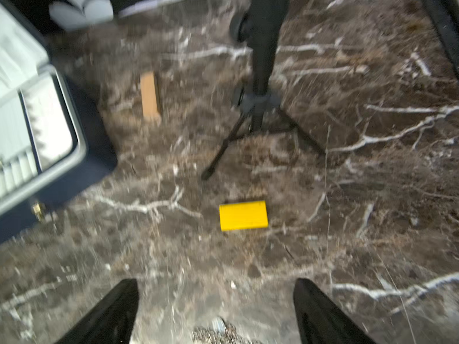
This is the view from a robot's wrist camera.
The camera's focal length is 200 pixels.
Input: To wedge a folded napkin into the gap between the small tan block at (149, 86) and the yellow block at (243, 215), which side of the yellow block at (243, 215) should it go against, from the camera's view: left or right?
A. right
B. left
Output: B. left
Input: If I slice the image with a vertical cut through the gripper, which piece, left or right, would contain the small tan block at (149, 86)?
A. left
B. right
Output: A. left
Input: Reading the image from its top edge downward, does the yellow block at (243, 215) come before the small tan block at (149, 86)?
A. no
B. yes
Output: A. no
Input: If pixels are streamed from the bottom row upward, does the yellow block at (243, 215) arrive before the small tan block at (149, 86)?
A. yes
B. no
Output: A. yes
